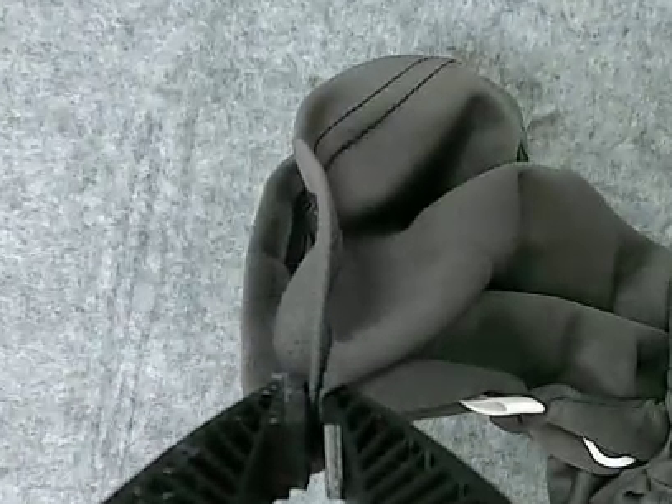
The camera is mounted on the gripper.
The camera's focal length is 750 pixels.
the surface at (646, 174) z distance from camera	10.5 inches.
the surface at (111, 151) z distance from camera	10.4 inches.
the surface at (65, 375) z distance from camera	10.7 inches.
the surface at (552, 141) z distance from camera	10.4 inches.
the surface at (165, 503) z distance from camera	3.8 inches.
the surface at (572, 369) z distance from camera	9.3 inches.
